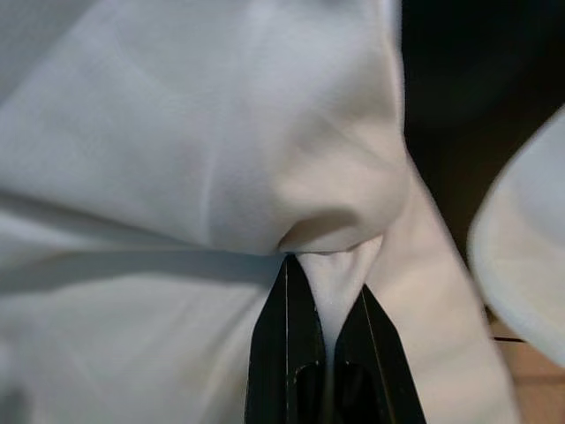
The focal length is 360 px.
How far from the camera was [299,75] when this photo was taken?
0.073 metres

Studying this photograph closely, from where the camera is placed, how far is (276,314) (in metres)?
0.078

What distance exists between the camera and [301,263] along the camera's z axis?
0.084m

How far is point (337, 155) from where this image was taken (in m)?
0.083

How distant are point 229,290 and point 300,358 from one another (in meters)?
0.040

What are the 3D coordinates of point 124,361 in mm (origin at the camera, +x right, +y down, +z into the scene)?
(-49, 48, 111)

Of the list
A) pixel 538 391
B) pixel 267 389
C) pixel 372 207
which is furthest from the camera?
pixel 538 391

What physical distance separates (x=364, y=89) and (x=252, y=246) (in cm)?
4.4

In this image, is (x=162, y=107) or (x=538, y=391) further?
(x=538, y=391)

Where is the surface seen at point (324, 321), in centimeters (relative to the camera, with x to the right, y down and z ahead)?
(0.9, 2.4, 7.7)

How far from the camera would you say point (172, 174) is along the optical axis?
0.250 ft

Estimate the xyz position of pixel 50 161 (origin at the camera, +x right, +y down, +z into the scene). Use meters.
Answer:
(-0.051, -0.010, 0.078)

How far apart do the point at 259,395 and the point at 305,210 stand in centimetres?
3.8

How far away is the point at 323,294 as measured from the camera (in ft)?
0.269

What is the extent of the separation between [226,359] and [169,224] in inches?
1.64

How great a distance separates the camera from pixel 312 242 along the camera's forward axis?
0.278 ft

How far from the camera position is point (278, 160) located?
0.247ft

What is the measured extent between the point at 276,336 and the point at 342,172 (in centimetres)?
3.9

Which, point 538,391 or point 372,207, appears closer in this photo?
point 372,207

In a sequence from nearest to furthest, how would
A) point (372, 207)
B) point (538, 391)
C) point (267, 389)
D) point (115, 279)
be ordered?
1. point (267, 389)
2. point (372, 207)
3. point (115, 279)
4. point (538, 391)

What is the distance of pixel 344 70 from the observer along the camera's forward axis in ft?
0.245

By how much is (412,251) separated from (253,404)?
0.068 m

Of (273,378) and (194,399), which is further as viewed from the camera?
(194,399)
